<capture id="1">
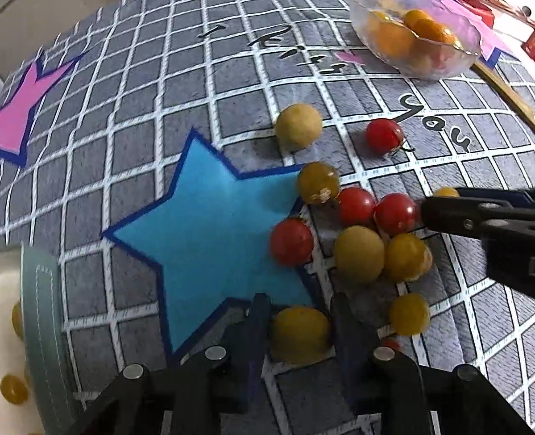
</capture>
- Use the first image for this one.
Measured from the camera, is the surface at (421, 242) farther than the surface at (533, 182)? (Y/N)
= N.
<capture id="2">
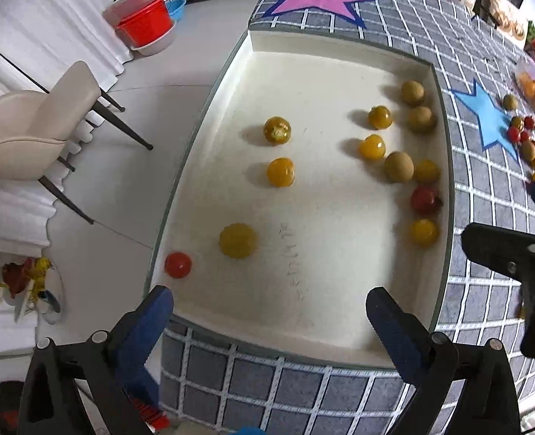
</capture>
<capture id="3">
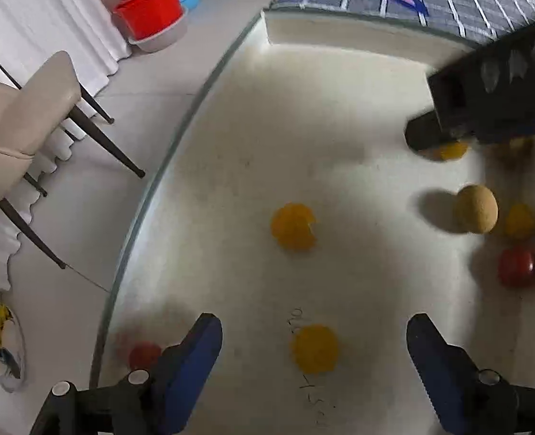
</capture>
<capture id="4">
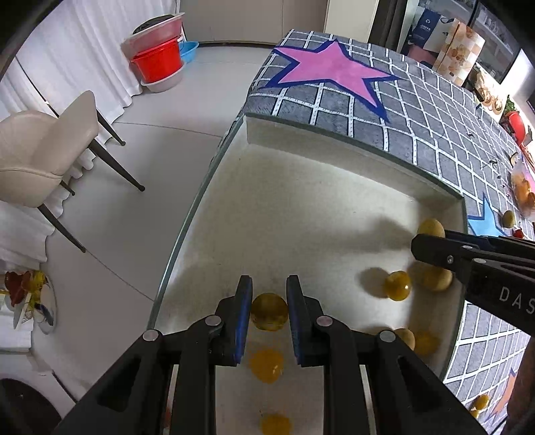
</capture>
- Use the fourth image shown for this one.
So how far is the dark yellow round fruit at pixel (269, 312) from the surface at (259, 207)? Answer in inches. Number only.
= 3.1
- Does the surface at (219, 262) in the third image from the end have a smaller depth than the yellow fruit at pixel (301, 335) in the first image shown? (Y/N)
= N.
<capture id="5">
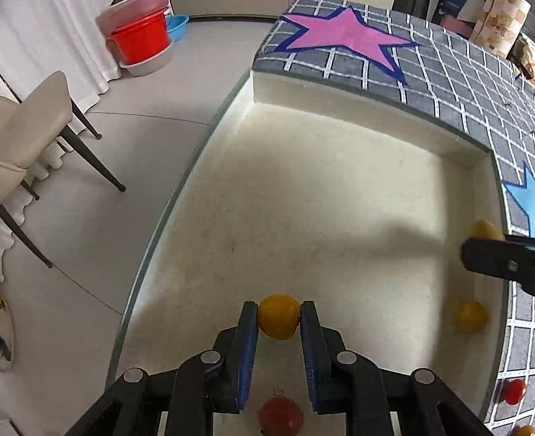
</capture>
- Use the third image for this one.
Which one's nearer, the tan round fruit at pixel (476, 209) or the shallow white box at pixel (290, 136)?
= tan round fruit
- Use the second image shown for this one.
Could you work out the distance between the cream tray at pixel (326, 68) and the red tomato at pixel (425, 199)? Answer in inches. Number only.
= 6.6
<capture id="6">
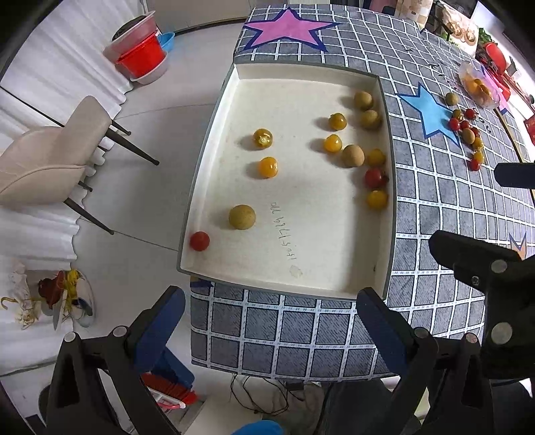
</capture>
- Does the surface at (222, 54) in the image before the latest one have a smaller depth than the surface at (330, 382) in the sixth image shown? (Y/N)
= N.
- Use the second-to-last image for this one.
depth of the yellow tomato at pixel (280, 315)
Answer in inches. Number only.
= 4.3
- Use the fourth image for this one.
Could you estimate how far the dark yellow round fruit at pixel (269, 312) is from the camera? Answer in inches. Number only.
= 4.1
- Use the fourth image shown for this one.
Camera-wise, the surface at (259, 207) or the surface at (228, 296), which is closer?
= surface at (228, 296)
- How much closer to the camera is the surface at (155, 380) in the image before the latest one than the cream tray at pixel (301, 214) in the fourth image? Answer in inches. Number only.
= 3.3
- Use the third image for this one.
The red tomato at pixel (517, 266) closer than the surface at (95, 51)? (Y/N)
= Y.
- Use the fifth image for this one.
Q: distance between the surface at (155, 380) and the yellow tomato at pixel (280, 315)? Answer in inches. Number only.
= 2.4
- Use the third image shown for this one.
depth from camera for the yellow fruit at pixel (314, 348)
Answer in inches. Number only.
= 4.5
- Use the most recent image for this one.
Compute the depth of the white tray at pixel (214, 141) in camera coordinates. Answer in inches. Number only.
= 9.0
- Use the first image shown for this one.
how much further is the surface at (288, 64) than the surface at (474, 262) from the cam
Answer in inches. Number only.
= 2.4
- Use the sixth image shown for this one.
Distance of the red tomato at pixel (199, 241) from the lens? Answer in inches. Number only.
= 8.3
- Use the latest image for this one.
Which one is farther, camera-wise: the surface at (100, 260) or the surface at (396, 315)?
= surface at (100, 260)
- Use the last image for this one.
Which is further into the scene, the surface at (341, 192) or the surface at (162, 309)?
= surface at (341, 192)
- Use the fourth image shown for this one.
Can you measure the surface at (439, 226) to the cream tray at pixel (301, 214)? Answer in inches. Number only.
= 4.3
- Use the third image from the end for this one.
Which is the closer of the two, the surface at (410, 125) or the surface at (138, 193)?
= surface at (410, 125)
